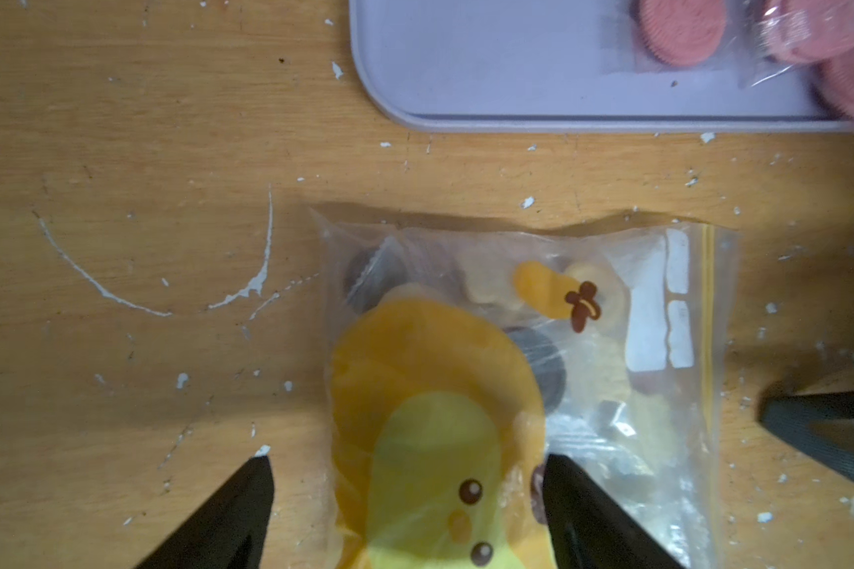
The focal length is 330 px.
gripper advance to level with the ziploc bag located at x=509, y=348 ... 3 centimetres.
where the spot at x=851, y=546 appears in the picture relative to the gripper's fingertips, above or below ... Below.
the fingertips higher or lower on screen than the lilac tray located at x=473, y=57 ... Lower.
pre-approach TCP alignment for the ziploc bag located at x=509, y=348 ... Right 4 centimetres, then up 2 centimetres.
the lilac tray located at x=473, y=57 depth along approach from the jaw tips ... 12 centimetres.
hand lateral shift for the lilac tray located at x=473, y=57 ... Right 3 centimetres.
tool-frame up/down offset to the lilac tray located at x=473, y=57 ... Up 11 centimetres.
